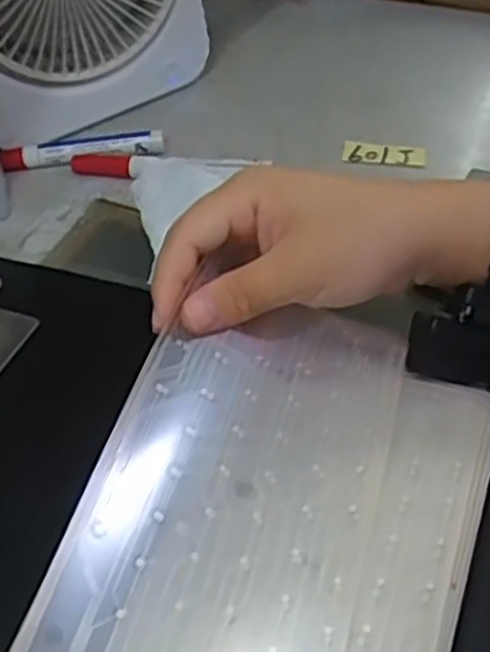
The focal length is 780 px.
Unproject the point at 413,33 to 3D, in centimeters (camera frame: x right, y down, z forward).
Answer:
(15.1, -26.1, 67.1)

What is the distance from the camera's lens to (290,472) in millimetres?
335

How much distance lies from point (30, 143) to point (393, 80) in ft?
0.941

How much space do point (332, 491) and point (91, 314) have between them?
186 millimetres

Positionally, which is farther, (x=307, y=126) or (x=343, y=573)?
(x=307, y=126)

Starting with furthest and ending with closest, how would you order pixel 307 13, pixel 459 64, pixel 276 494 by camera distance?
pixel 307 13, pixel 459 64, pixel 276 494

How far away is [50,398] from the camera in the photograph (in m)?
0.419

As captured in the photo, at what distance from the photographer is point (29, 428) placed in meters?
0.409

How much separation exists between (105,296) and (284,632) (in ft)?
0.750

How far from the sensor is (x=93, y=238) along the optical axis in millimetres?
499

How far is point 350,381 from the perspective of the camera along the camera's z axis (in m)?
0.367

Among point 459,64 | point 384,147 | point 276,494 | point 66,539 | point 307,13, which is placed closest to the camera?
point 66,539

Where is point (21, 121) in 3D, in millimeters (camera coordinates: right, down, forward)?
(-159, -145, 546)

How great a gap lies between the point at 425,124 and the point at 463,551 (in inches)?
13.73

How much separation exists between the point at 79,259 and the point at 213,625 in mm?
258

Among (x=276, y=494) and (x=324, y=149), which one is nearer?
(x=276, y=494)

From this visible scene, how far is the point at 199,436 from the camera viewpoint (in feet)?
1.081

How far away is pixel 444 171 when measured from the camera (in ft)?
1.737

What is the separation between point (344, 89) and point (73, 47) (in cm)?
21.2

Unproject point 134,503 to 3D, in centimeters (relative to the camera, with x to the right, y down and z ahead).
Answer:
(-4.2, 6.8, 30.9)

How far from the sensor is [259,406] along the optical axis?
346mm

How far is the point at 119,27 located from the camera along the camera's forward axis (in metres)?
0.549

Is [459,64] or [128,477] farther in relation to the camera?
[459,64]
